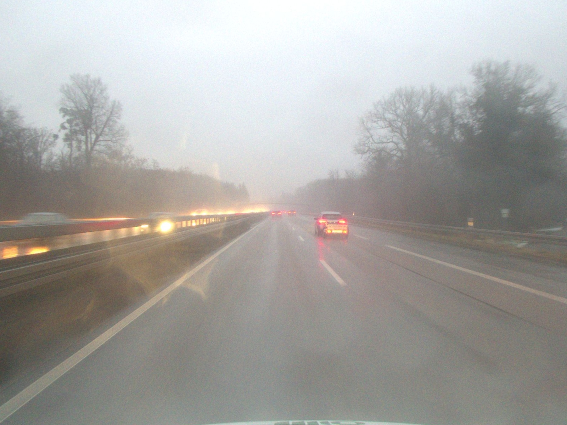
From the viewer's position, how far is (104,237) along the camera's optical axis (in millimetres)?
12021

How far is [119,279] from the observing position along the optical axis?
11.3 meters

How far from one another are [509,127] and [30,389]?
60.8 meters

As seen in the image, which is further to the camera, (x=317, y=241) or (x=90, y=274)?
(x=317, y=241)

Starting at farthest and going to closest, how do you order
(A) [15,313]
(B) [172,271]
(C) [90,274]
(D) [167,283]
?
(B) [172,271]
(C) [90,274]
(D) [167,283]
(A) [15,313]

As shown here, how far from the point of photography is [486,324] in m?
7.97

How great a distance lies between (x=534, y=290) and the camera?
1163 cm

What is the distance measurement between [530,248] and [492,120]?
3783cm

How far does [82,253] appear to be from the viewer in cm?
1068

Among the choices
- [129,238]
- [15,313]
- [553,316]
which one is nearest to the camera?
[15,313]

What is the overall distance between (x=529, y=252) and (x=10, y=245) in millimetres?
19519

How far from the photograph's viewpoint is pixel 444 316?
8604mm

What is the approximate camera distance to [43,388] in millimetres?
4925

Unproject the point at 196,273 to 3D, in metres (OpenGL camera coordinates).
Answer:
(-2.12, -1.43, -13.94)

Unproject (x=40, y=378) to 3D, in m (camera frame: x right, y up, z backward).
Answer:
(-2.21, -1.44, -5.23)

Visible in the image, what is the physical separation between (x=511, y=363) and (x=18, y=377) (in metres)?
4.83

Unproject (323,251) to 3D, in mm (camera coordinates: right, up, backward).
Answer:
(2236, -2088, -31848)

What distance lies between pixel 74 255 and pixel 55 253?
1.64 m

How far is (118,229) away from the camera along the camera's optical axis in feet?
43.8

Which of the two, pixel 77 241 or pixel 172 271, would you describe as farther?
pixel 172 271

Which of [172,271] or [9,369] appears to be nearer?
[9,369]

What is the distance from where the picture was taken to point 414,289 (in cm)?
1147

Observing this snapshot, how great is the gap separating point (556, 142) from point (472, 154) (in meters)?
18.5
